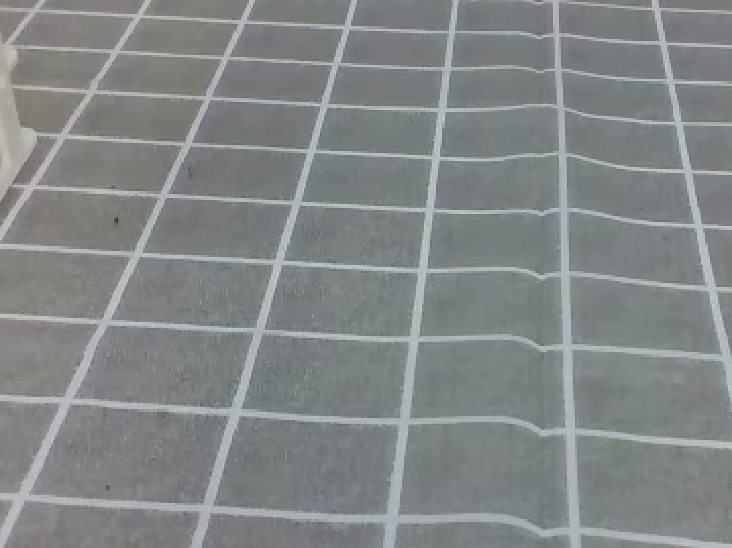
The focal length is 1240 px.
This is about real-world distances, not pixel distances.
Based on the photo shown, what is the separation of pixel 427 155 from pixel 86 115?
0.441 feet

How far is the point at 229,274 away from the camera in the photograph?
1.310 feet

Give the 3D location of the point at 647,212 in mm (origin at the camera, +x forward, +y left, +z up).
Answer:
(433, -98, 21)

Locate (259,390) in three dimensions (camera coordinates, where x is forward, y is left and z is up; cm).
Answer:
(35.1, 3.0, -3.3)

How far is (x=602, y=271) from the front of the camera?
40.2 cm

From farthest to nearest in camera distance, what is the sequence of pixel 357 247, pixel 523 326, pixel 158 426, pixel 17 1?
1. pixel 17 1
2. pixel 357 247
3. pixel 523 326
4. pixel 158 426

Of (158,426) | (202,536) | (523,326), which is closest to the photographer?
(202,536)

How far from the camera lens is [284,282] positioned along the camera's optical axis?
0.396 meters

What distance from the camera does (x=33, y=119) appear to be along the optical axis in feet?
1.602

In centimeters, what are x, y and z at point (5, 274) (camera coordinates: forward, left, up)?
(39.9, 11.4, 0.0)

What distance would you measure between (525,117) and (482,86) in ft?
0.102

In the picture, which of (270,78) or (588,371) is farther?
(270,78)

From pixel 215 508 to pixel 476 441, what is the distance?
7.3 centimetres

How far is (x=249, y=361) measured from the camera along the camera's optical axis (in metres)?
0.362

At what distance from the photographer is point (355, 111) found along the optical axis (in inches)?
19.56

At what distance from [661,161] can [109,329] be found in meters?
0.215

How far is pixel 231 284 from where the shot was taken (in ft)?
1.295

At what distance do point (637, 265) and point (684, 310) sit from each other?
0.090 ft

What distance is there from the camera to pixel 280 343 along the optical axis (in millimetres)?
369

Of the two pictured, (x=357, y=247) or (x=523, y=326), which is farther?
(x=357, y=247)

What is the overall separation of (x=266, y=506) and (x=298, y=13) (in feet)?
1.044

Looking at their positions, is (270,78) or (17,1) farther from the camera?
(17,1)

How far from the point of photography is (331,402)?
0.345m
